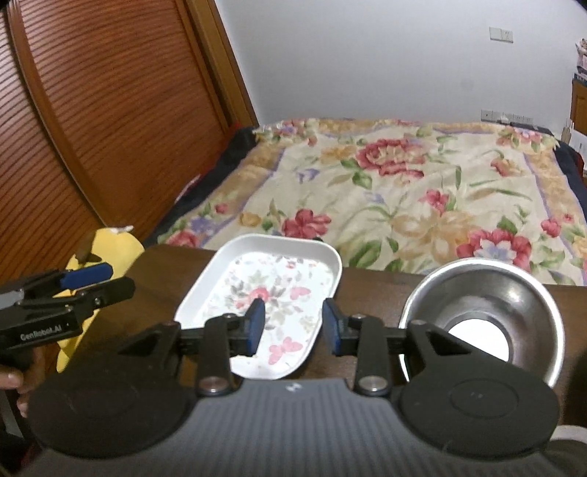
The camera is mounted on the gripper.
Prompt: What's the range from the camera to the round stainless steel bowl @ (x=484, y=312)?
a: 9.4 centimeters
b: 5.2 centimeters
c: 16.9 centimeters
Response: c

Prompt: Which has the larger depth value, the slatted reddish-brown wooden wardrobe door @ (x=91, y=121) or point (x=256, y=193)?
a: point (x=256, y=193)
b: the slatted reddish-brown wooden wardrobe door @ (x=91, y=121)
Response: a

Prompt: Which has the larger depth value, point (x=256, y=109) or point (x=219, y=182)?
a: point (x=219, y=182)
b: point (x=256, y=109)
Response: b

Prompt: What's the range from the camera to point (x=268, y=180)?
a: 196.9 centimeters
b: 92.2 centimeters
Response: b

